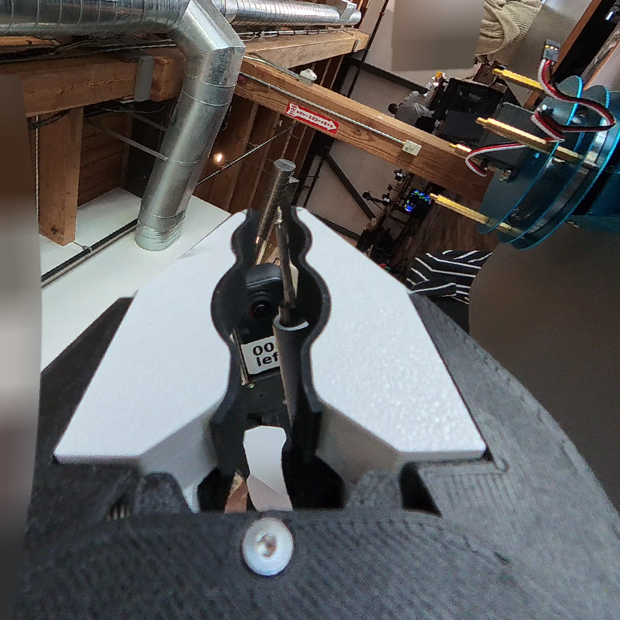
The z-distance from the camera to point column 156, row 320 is 3.4 in.
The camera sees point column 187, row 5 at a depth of 92.2 in.
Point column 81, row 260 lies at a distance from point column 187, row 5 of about 73.9 in.
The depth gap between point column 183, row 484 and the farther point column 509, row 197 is 9.1 in.
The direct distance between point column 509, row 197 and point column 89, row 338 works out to 11.8 in.
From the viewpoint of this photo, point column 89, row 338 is 3.2 in away.
